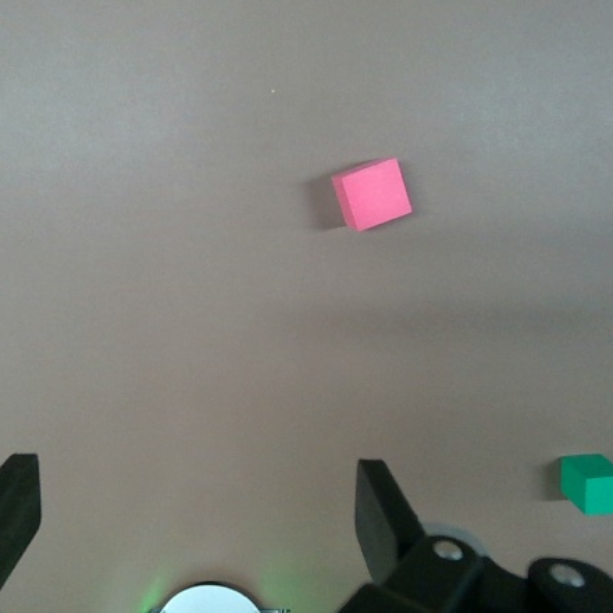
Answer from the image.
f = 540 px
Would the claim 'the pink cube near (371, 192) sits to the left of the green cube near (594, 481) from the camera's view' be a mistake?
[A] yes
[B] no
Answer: [B]
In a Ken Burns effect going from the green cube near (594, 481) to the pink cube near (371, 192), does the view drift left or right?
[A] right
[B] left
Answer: [B]
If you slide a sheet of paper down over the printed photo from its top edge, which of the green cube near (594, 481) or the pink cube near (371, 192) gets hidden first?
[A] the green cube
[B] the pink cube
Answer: [B]
